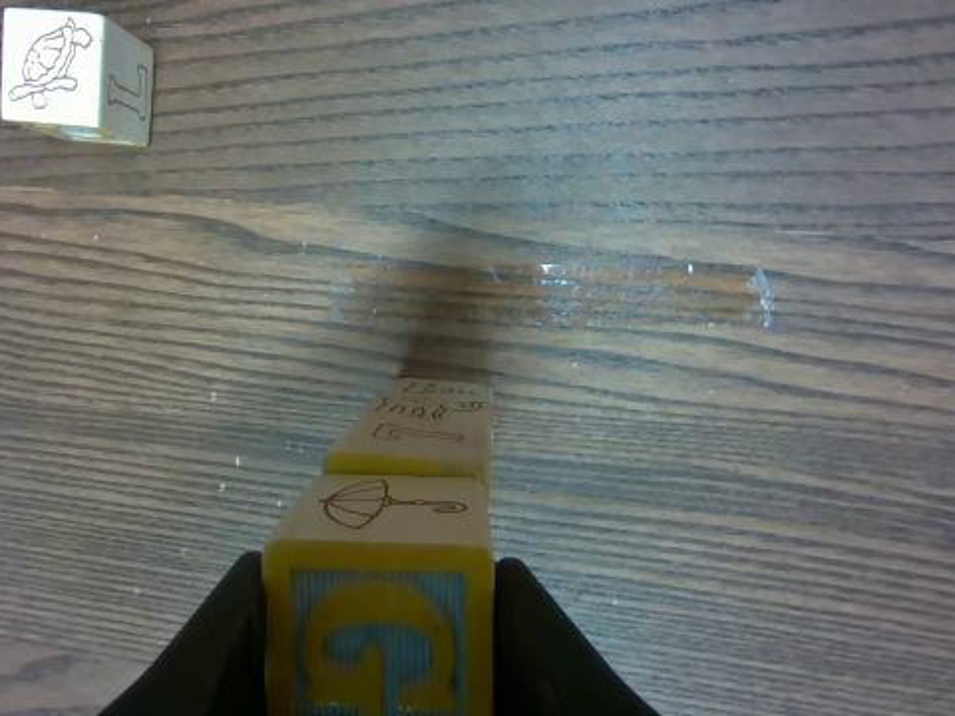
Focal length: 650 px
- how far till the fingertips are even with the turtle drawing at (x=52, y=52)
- For the fingertips to be even with the turtle drawing at (x=52, y=52), the arm must advance 0.123 meters.
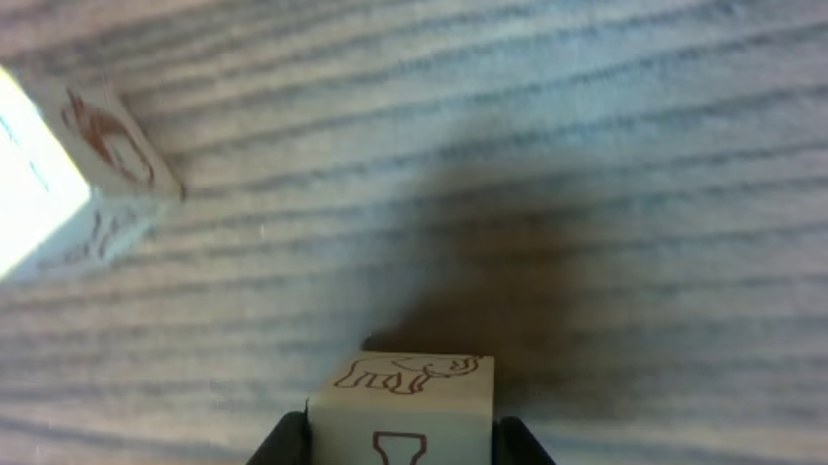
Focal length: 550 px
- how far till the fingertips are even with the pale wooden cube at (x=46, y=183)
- For the fingertips to be even with the pale wooden cube at (x=46, y=183), the arm must advance 0.020 meters.
